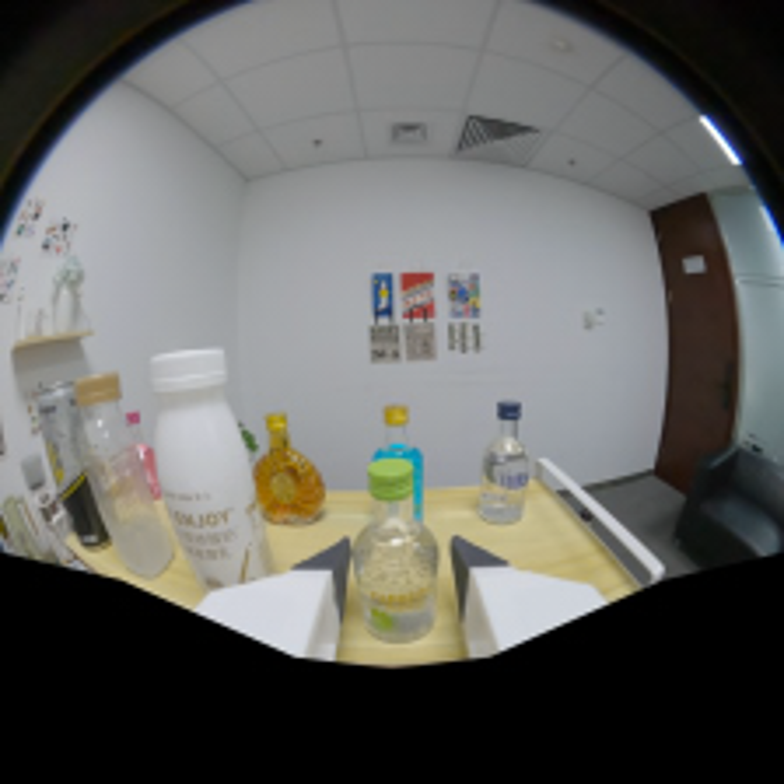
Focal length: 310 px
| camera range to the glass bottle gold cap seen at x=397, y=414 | 21.9 cm |
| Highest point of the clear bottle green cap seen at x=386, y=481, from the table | 9.8 cm |
